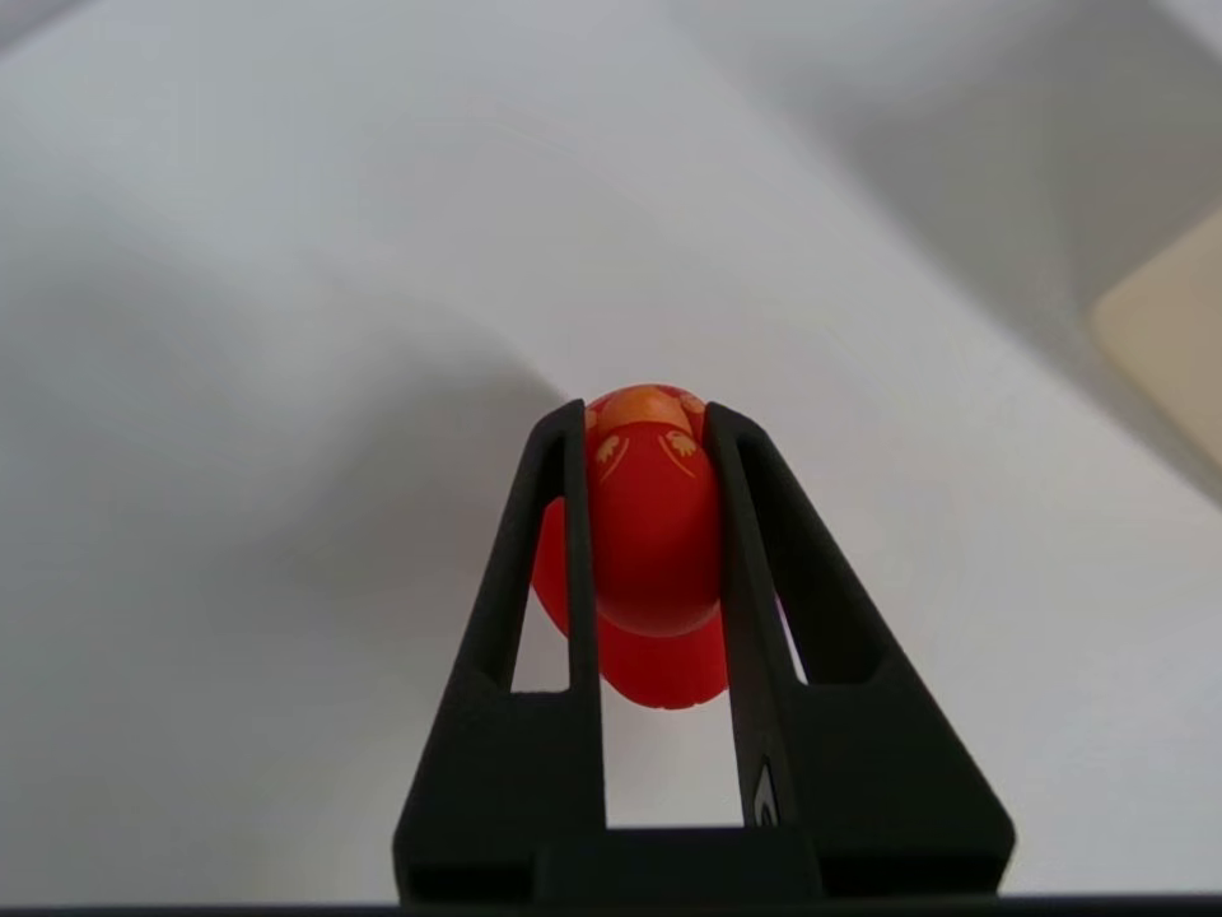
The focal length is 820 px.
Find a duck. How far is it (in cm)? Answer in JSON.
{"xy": [652, 535], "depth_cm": 11.4}
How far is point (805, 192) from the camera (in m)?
0.22
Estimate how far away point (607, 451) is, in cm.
12.0
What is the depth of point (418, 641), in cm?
17.4
